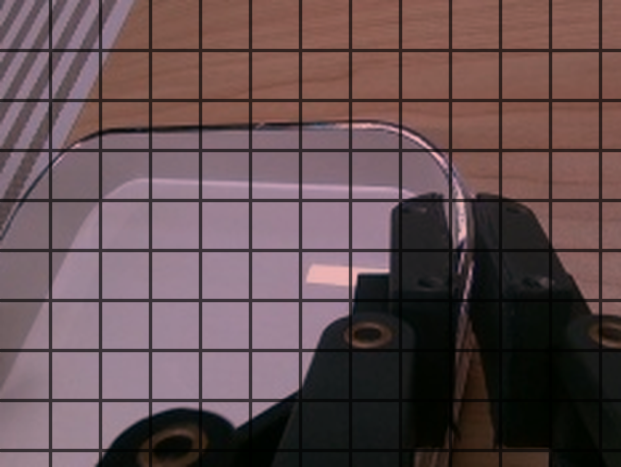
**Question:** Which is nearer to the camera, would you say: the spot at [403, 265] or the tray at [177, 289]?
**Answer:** the spot at [403, 265]

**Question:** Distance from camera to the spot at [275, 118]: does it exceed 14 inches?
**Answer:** no

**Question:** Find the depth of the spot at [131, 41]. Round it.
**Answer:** 11 inches

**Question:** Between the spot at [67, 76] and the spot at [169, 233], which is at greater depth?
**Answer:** the spot at [67, 76]

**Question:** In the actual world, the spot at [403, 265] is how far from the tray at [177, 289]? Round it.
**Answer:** 4 inches

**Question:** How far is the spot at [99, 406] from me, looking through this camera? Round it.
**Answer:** 7 inches

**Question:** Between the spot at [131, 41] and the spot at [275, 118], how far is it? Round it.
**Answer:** 4 inches

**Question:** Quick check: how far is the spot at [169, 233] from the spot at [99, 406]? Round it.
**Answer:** 2 inches

